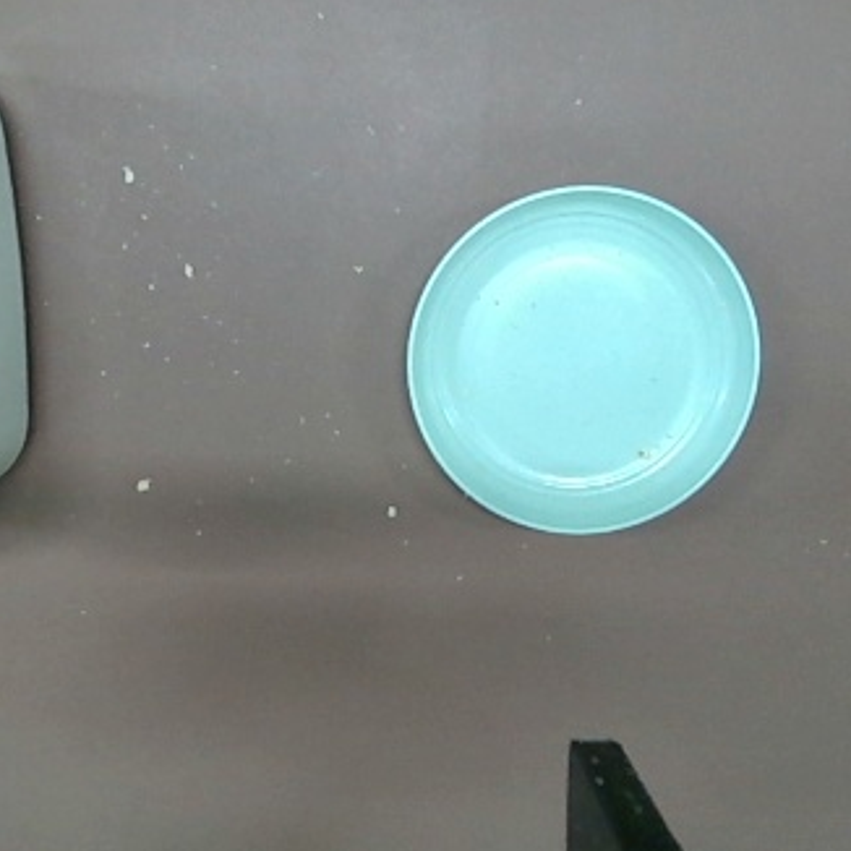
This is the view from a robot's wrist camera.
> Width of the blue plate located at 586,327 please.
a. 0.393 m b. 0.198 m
b. 0.198 m
